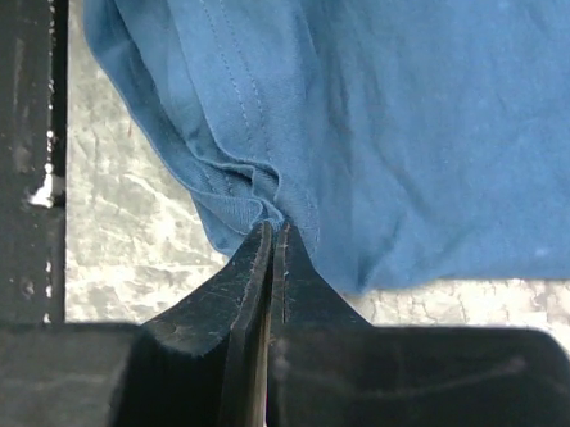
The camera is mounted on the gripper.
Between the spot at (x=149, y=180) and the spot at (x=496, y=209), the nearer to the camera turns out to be the spot at (x=496, y=209).
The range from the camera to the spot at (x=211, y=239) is 20.0 centimetres.
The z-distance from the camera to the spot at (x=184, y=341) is 6.9 centimetres.
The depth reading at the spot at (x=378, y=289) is 20.2 centimetres.
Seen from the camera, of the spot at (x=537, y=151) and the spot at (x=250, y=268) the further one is the spot at (x=537, y=151).
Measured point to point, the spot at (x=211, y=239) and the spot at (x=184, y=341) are 13.2 centimetres apart.
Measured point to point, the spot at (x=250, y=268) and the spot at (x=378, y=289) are 10.7 centimetres apart.
